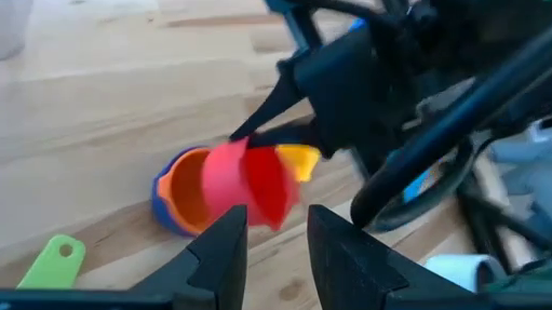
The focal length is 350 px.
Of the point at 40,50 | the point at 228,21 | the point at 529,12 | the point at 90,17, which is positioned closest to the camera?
the point at 529,12

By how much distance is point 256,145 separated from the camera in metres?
0.263

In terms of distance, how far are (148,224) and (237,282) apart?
281mm

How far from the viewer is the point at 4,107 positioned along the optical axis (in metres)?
0.282

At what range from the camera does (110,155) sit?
1.064ft

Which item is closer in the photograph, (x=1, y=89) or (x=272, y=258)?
(x=1, y=89)

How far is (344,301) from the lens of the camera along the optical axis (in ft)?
0.258

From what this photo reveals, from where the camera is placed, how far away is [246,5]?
0.471 metres

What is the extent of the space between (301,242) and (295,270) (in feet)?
0.114

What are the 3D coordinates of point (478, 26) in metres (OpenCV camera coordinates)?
(0.091, -0.058, 0.165)

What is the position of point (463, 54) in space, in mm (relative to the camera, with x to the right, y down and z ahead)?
(101, -54, 196)

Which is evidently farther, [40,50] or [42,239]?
[40,50]

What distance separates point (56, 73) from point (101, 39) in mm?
59

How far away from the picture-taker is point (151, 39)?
377mm

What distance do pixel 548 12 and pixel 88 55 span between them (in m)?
0.351

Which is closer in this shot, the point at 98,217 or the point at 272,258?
the point at 98,217

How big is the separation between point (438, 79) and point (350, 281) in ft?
0.523

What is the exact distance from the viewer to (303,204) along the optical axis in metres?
0.448

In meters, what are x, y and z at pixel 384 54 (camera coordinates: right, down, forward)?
(0.055, -0.051, 0.183)

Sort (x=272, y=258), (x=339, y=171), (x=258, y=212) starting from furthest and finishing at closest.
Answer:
1. (x=339, y=171)
2. (x=272, y=258)
3. (x=258, y=212)

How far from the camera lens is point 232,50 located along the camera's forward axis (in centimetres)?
44.0

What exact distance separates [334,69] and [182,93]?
0.250m

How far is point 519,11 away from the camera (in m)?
0.149
